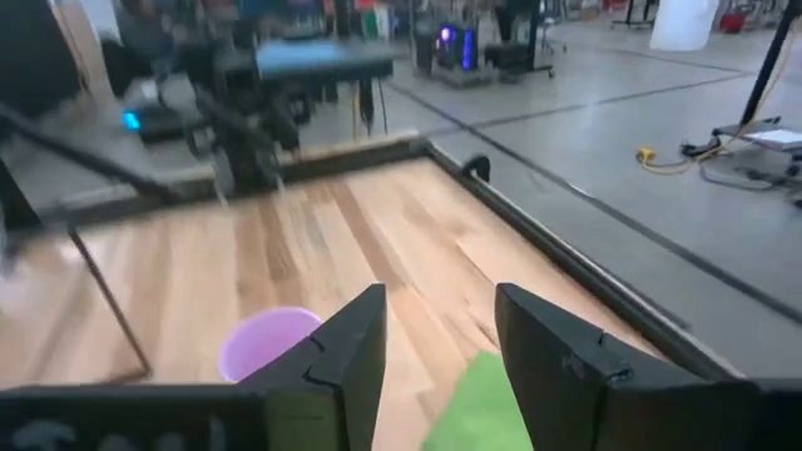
Operator: what in-plane offset gets the end effector aligned with the green cloth @ (480,424) in the wrist cam view
Robot: 5.0 centimetres right / 19.5 centimetres down
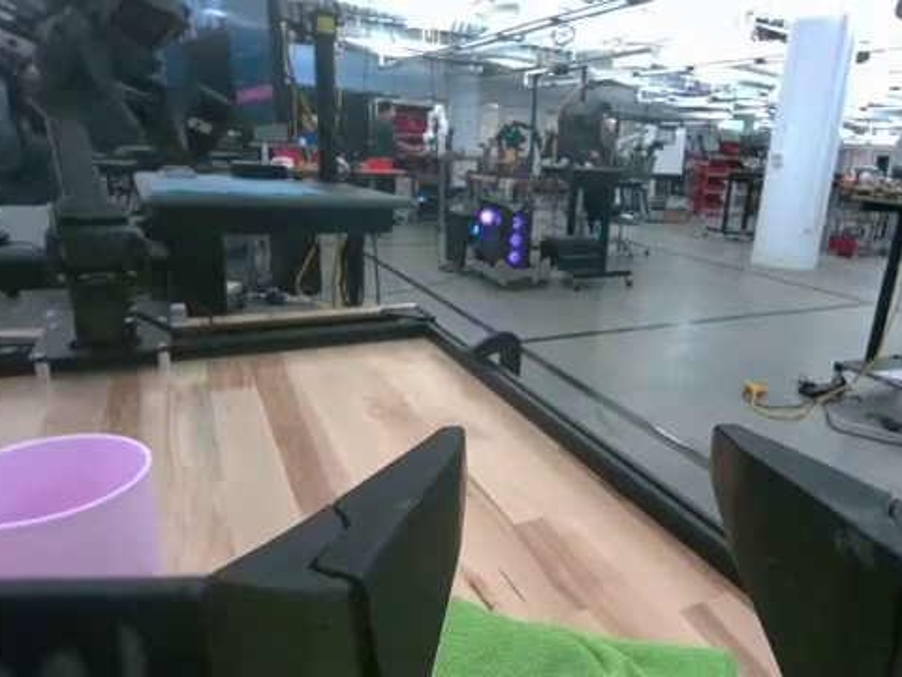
Operator: what in-plane offset gets the end effector aligned with the green cloth @ (493,645) in the wrist cam view
Robot: 2.6 centimetres left / 15.3 centimetres down
